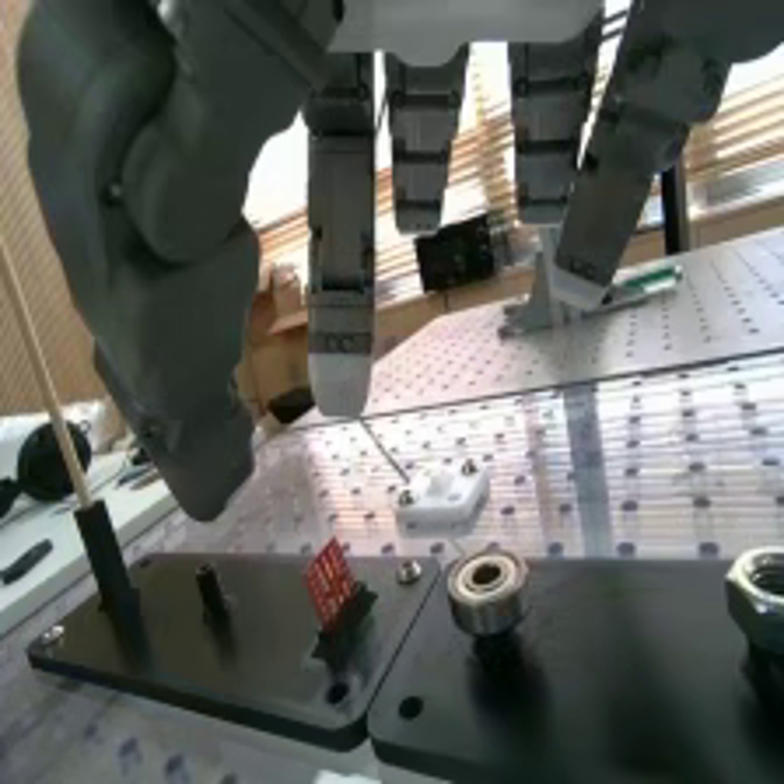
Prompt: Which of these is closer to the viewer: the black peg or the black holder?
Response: the black holder

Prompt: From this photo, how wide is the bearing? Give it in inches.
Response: about 0.8 inches

